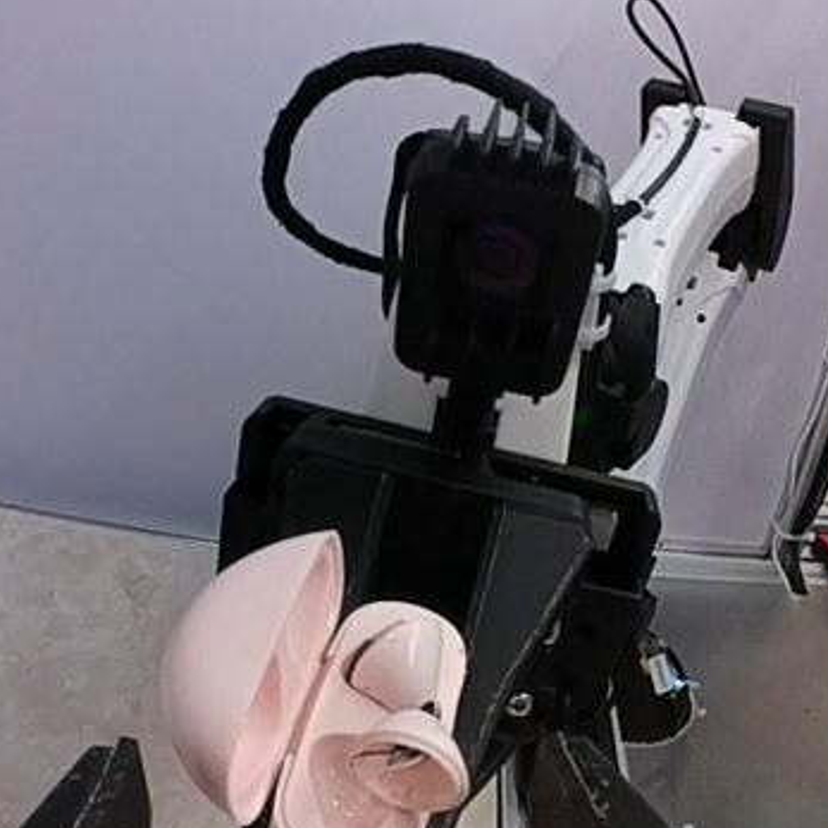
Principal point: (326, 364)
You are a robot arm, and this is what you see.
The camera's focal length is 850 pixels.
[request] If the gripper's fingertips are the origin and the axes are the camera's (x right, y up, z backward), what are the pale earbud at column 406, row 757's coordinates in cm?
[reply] 1.0, -0.4, -1.4
